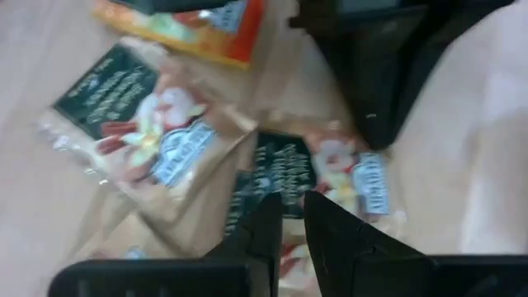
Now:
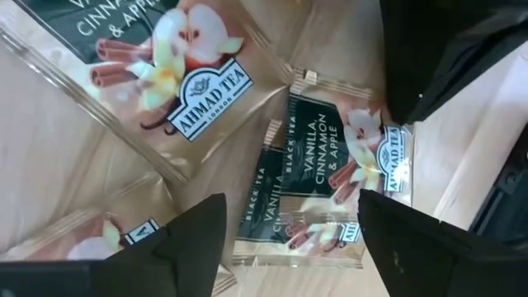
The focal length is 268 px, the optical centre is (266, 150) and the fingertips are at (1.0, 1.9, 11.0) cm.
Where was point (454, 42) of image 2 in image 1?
[364, 63]
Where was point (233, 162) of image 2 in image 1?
[212, 201]
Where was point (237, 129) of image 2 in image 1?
[213, 171]
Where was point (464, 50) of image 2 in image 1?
[385, 68]
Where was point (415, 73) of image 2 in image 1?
[360, 94]
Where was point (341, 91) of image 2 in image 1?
[307, 124]
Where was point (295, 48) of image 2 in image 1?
[255, 101]
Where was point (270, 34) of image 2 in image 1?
[230, 96]
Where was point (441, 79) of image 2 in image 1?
[379, 96]
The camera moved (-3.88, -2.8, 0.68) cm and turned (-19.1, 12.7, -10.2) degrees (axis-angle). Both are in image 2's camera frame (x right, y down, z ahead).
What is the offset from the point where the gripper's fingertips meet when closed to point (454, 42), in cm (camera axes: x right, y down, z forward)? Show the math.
Match in image 1: (364, 63)
Lens distortion: small
Without the rotation = (364, 63) rotated by (19.1, -12.7, 10.2) degrees = (335, -25)
Parallax in x = 335 - 454 = -119 px
Pixels from centre = 335 - 266 = 69 px
Depth = (focal length · move right - pixels from centre · move ahead) / parallax = (268 · (-3.88) - 69 · 0.68) / (-119) = (-1039.84 - 46.92) / (-119) = -1086.76 / (-119) = 9.1 cm
Right of the camera = (x - centre x) · depth / focal length = (454 - 266) · 9.1 / 268 = 6.4 cm
Down from the camera = (y - centre y) · depth / focal length = (42 - 150) · 9.1 / 268 = -3.7 cm
From the fingertips = (right, down, depth) - fingertips = (6.4, -3.7, 9.1) - (1.0, 1.9, 11.0) = (5.4, -5.6, -1.9) cm
Between the fingers? no
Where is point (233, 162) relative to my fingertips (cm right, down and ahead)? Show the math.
Match in image 1: (212, 201)
Lens distortion: small
Without the rotation = (212, 201) rotated by (19.1, -12.7, 10.2) degrees = (145, 94)
Parallax in x = 145 - 233 = -88 px
Pixels from centre = 145 - 266 = -121 px
Depth = (focal length · move right - pixels from centre · move ahead) / parallax = (268 · (-3.88) - (-121) · 0.68) / (-88) = (-1039.84 - (-82.28)) / (-88) = -957.56 / (-88) = 10.9 cm
Right of the camera = (x - centre x) · depth / focal length = (233 - 266) · 10.9 / 268 = -1.3 cm
Down from the camera = (y - centre y) · depth / focal length = (162 - 150) · 10.9 / 268 = 0.5 cm
From the fingertips = (right, down, depth) - fingertips = (-1.3, 0.5, 10.9) - (1.0, 1.9, 11.0) = (-2.3, -1.4, -0.1) cm
Between the fingers? maybe
